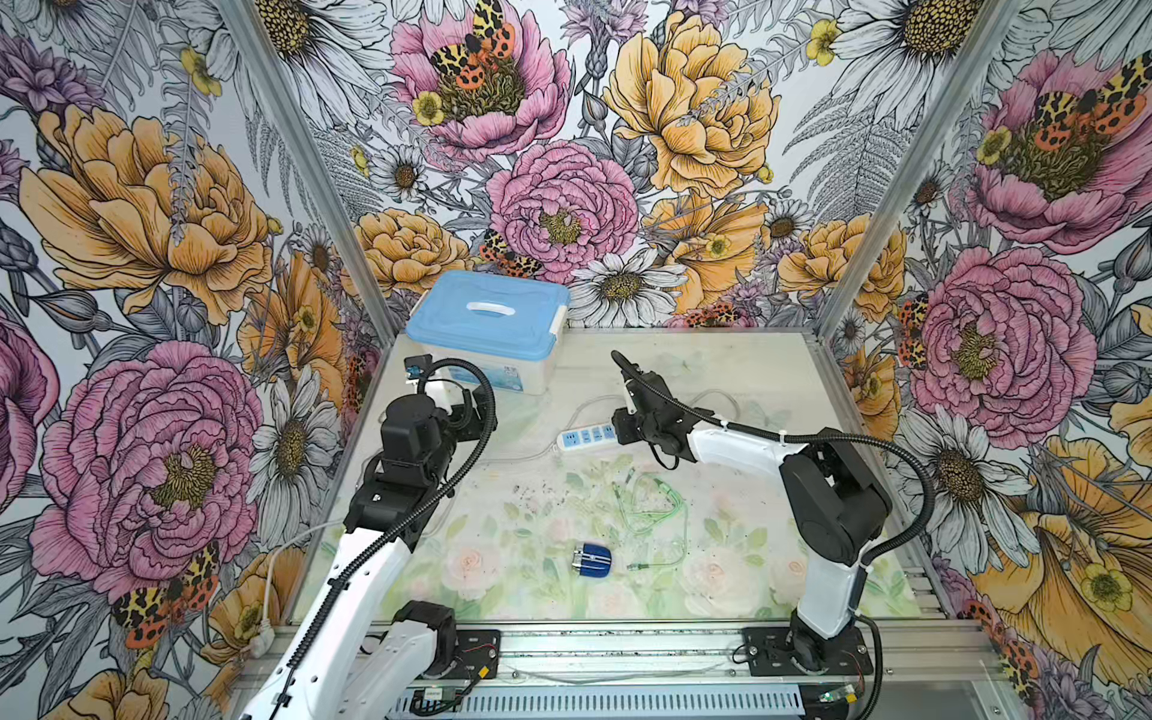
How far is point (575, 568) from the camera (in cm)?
81.9
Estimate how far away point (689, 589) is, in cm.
82.3
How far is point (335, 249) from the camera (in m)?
1.021
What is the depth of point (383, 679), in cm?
53.6
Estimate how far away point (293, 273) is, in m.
0.872
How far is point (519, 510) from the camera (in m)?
0.920
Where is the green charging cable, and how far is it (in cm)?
(685, 507), 92.7 cm
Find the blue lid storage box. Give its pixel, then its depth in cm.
(505, 326), 101.0 cm
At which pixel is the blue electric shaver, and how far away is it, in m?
(594, 560), 0.824 m
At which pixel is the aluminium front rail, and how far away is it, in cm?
(534, 653), 76.9 cm
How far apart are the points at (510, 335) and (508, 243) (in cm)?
24.7
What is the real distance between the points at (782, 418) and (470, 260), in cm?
83.6
